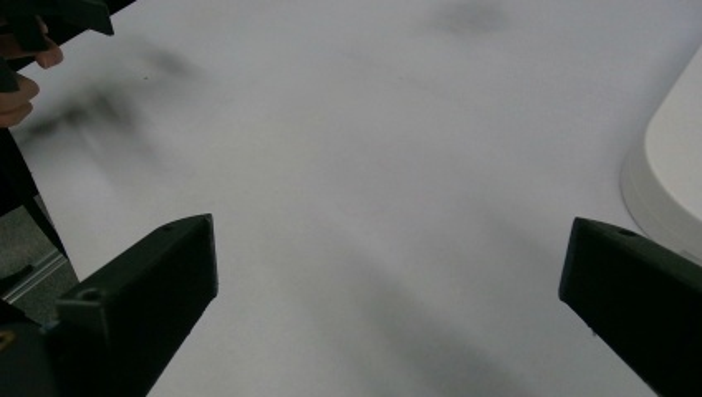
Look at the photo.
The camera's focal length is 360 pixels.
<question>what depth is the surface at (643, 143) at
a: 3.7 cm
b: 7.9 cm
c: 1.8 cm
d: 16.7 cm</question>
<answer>d</answer>
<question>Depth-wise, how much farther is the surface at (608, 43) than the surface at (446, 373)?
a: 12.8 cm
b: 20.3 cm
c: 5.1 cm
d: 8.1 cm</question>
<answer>d</answer>
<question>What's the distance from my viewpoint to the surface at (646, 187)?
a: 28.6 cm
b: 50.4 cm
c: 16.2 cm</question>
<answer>c</answer>
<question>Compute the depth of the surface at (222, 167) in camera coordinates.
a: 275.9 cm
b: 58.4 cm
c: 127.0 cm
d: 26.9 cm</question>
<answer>d</answer>
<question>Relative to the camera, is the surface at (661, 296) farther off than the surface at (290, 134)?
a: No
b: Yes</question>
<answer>a</answer>
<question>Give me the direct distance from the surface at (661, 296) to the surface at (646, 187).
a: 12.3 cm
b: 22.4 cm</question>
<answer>a</answer>
